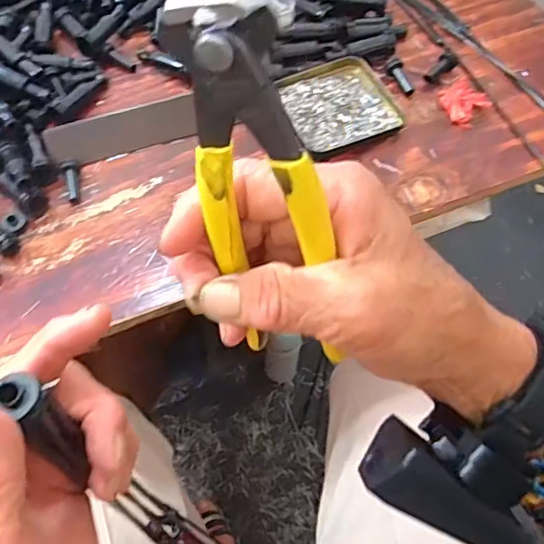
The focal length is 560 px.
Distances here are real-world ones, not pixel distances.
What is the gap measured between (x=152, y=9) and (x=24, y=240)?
0.909 feet

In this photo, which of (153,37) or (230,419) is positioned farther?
(230,419)

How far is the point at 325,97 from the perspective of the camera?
50.8 cm

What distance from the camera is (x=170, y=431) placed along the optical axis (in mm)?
1054

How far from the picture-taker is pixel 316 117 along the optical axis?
19.56 inches

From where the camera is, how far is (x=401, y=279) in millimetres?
200

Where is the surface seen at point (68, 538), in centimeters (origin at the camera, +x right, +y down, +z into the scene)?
(-8.6, 11.3, 23.4)

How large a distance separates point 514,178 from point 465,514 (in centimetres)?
32.1

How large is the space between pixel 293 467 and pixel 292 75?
0.76m

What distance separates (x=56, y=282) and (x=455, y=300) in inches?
12.13

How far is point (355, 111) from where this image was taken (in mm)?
502

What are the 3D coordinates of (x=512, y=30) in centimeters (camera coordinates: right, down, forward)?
(23.7, -24.0, 55.8)

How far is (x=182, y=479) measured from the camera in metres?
1.02

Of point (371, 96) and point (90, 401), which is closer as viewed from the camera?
point (90, 401)

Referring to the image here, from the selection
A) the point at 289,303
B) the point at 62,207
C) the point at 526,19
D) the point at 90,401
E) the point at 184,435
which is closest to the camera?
the point at 289,303

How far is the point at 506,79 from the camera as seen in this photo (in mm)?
523

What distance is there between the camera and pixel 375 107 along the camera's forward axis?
50.4 centimetres

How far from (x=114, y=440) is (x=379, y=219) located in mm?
136

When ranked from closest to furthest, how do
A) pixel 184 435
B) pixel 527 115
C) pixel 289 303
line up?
1. pixel 289 303
2. pixel 527 115
3. pixel 184 435

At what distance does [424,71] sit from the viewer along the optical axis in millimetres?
522

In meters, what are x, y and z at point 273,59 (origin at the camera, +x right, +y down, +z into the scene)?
(0.001, -0.202, 0.520)

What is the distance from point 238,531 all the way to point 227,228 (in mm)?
912
